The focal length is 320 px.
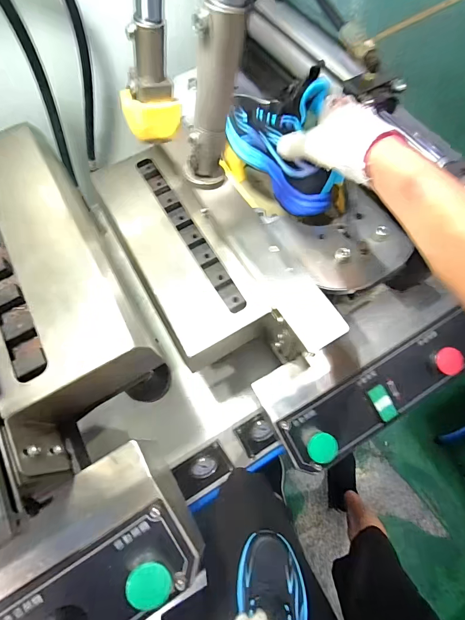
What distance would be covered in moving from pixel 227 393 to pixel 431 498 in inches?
41.13

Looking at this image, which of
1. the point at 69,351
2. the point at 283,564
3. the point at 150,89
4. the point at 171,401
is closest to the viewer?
the point at 69,351

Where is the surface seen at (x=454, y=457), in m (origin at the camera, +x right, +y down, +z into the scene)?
(0.807, 0.537, 1.151)

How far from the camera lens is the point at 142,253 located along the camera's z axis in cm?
45.2

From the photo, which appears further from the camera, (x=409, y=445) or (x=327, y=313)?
(x=409, y=445)

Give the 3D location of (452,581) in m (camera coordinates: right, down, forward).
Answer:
(0.710, 0.877, 1.021)

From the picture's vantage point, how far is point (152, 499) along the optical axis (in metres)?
0.32

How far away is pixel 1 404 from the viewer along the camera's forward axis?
0.905 feet

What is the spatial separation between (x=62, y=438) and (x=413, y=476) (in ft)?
4.25

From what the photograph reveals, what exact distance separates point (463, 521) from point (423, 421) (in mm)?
329

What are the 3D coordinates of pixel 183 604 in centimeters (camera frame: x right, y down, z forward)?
(-7.7, 46.2, 49.6)

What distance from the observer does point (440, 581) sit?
1.02 meters

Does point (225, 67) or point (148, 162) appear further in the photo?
point (148, 162)

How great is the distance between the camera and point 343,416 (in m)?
0.45

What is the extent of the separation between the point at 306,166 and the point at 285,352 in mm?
258

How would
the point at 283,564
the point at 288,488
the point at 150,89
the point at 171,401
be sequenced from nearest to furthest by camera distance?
the point at 150,89 < the point at 283,564 < the point at 171,401 < the point at 288,488

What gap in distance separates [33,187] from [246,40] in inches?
17.59

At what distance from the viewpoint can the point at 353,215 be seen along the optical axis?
447 mm

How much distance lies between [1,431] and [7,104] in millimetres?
544

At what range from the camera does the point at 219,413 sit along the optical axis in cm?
58.9

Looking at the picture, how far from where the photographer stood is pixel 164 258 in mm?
448

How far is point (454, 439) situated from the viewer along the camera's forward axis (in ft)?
3.79

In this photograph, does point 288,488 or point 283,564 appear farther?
point 288,488
